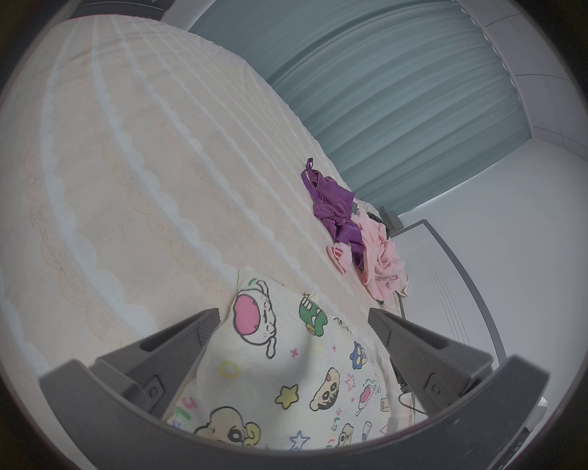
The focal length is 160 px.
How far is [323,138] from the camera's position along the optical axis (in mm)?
1241

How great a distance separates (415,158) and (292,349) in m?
1.698

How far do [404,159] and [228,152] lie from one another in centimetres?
153.2

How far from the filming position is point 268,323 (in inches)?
4.06

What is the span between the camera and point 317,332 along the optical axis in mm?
144

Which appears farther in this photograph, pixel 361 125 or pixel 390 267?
pixel 361 125

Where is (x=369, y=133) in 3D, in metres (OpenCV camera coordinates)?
(0.640, -0.858, 1.120)

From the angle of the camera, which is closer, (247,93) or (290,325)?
(290,325)

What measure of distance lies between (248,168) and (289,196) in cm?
9.4

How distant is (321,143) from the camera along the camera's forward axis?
1.273 metres

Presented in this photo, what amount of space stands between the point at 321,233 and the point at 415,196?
158.7 centimetres

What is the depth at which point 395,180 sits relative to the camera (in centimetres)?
131.6

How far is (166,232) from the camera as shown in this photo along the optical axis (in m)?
0.104

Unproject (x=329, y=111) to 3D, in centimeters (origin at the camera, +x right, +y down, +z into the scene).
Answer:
(30.5, -103.7, 110.5)

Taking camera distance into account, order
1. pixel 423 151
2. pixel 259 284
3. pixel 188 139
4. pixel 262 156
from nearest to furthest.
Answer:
pixel 259 284 → pixel 188 139 → pixel 262 156 → pixel 423 151

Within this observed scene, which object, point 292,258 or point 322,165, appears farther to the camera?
point 322,165

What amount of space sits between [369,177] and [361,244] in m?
1.173

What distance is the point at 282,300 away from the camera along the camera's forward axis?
5.08 inches

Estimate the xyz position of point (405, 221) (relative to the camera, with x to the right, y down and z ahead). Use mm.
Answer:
(1072, -128, 1322)

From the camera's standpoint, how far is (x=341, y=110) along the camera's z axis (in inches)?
42.34

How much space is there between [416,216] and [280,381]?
66.09 inches

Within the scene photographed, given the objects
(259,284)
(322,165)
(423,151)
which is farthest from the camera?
(423,151)

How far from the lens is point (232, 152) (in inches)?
8.31
